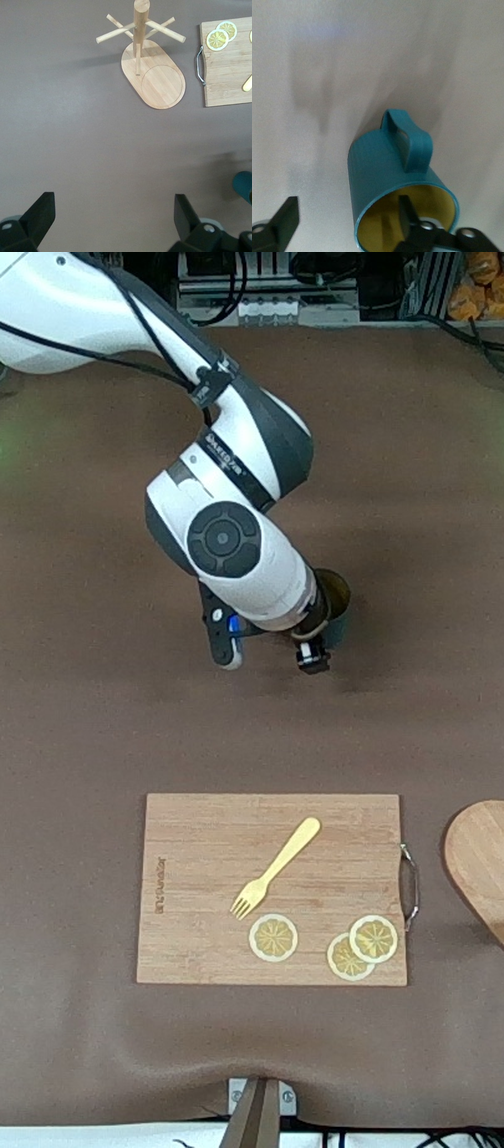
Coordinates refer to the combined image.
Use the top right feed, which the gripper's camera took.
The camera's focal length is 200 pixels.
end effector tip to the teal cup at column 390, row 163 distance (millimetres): 47
